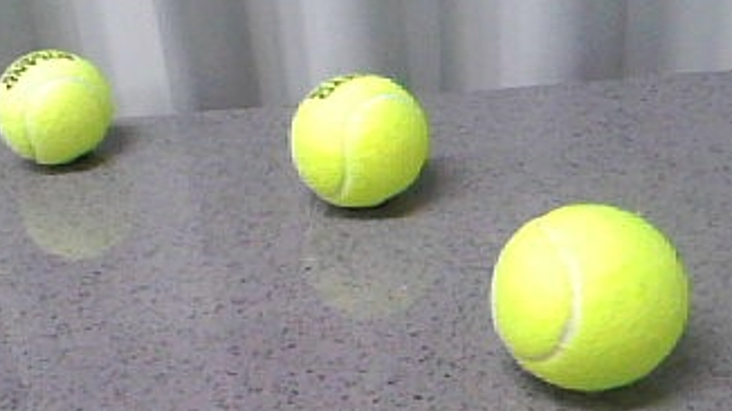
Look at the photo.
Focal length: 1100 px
Prompt: How wide does the hand have to open to take the ball at (589, 281)? In mm, please.
Response: 65

Prompt: What's the depth of the ball at (589, 281) in this frame? In mm, please.
Response: 368

